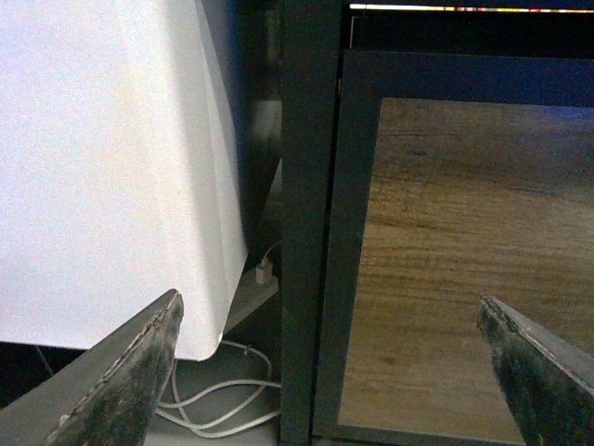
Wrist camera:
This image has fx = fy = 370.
hand lateral shift for the wooden shelf board at column 465, row 261:
right: 147 millimeters
the large white box at column 101, row 167 side relative to gripper (left/right):
left
distance from camera to the large white box at column 101, row 167:
244 millimeters
finger-to-dark frame post at column 307, row 224 gap:
209 millimeters
